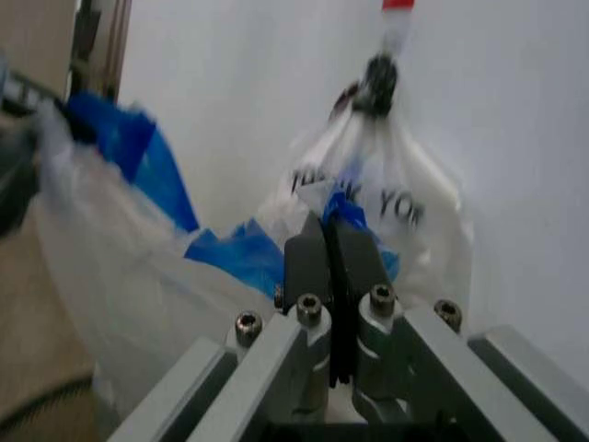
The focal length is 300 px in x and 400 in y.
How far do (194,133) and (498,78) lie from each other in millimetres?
592

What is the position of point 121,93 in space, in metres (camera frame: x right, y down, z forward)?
(-0.496, -0.286, 0.879)

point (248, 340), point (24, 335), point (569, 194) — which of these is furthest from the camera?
point (24, 335)

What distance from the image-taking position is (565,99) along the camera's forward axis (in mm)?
363

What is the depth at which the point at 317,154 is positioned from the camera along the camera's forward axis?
0.495m

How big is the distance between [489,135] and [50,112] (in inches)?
19.25

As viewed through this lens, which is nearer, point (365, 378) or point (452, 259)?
point (365, 378)

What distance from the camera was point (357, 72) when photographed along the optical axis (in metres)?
0.503

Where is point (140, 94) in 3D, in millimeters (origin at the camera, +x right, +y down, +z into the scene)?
(-416, -267, 828)

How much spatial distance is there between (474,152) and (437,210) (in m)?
0.083

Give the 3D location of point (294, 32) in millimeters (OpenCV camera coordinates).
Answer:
(7, -273, 572)

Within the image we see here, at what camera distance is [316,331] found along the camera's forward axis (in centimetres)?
8.6

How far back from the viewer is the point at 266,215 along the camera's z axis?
1.740 feet

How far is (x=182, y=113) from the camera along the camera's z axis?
732mm

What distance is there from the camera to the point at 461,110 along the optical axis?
42.1 centimetres

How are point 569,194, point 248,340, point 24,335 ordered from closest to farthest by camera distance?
1. point 248,340
2. point 569,194
3. point 24,335

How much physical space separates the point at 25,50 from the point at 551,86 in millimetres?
2384

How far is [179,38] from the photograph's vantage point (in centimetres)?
74.8

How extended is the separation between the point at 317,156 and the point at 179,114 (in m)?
0.420

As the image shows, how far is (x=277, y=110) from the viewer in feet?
1.925

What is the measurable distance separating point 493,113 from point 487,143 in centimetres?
3.0

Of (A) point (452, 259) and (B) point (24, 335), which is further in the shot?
(B) point (24, 335)

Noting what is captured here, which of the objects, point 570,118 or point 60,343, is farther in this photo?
point 60,343
